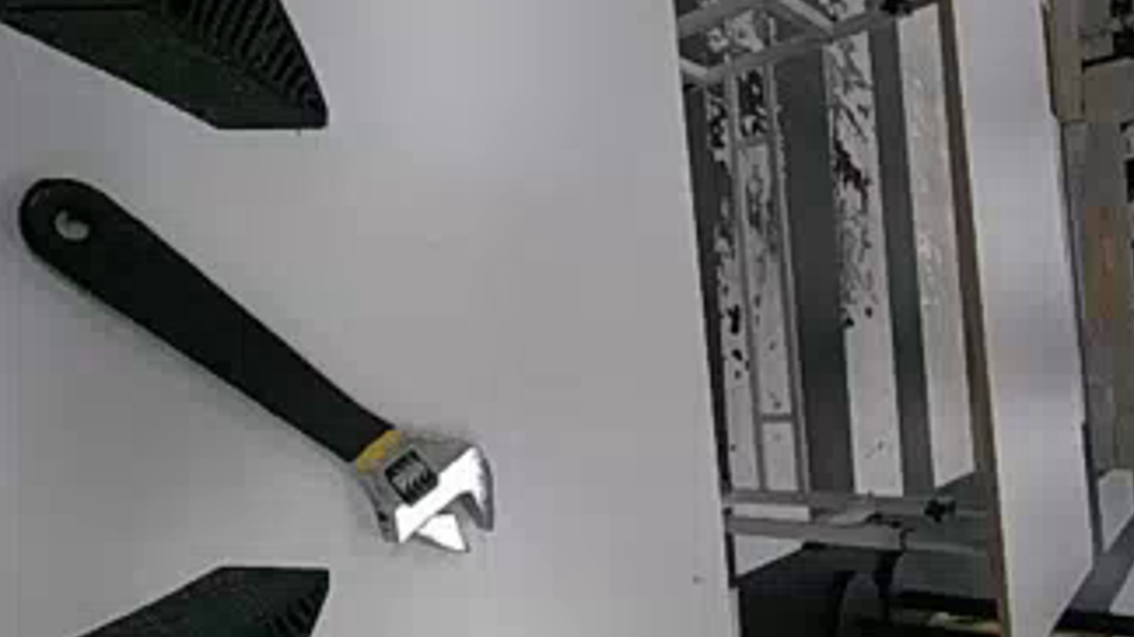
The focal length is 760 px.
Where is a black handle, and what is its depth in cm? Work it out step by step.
Pixel: (96, 246)
Endpoints: (30, 196), (372, 440)
Size in the image = sqrt((372 - 30)^2 + (440 - 196)^2) = 420 px
Actual size: about 12.7 cm
Depth = focal length * actual size / size in the image = 760 * 12.7 / 420 = 23.0 cm
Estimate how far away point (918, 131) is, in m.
3.111
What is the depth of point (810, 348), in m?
2.238
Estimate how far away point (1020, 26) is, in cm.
124.6
